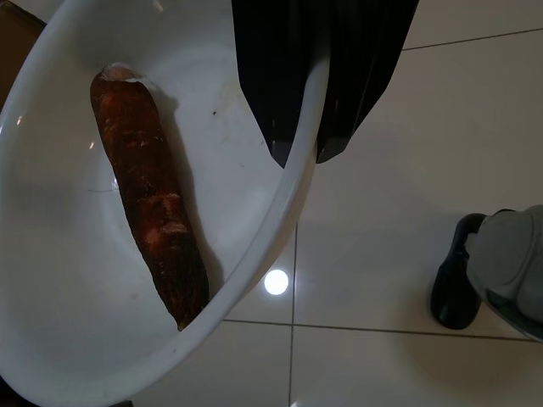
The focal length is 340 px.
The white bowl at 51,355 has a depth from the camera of 120 mm.
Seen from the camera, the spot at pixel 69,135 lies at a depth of 171 mm.
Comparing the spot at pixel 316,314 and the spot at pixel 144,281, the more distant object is the spot at pixel 316,314.
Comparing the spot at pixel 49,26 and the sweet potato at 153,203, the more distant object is the spot at pixel 49,26.
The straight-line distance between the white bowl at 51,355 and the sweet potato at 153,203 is 66 mm.
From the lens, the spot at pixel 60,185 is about 169 mm away.
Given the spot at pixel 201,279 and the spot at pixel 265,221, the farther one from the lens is the spot at pixel 201,279.
